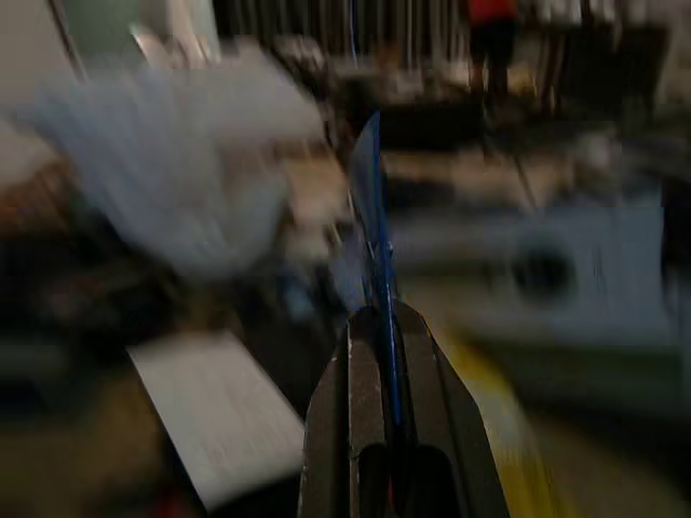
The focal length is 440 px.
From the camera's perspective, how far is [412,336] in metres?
0.086

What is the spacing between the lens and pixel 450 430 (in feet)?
0.226

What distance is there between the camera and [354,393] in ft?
0.245

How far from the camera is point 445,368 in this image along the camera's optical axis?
0.266 ft

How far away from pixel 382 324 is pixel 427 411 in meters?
0.022

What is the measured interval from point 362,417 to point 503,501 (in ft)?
0.078

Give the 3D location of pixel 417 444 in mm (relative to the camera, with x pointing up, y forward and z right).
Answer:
(-28, 65, 11)

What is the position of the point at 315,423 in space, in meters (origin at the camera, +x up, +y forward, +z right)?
(-0.028, 0.071, -0.005)

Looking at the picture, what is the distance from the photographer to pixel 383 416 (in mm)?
72

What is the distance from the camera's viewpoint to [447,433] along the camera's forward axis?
6.8 centimetres

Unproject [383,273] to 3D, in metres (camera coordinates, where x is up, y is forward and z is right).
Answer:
(-0.004, 0.088, 0.008)

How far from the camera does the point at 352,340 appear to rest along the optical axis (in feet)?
0.288

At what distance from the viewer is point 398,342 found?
8.4 cm

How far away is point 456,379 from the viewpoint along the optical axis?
7.9cm
